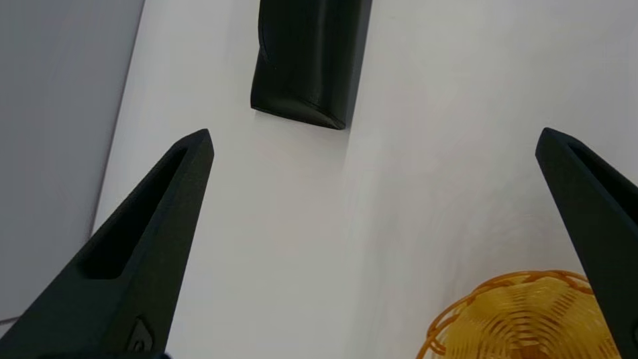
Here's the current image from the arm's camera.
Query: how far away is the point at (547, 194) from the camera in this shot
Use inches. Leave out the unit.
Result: 9.7
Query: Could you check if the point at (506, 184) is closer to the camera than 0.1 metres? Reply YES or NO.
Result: NO
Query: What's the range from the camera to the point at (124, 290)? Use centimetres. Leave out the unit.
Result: 7.3
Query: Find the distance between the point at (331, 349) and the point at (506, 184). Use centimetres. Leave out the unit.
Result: 15.2
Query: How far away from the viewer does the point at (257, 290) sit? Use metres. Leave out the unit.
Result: 0.305
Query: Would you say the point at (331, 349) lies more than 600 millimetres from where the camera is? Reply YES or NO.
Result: NO
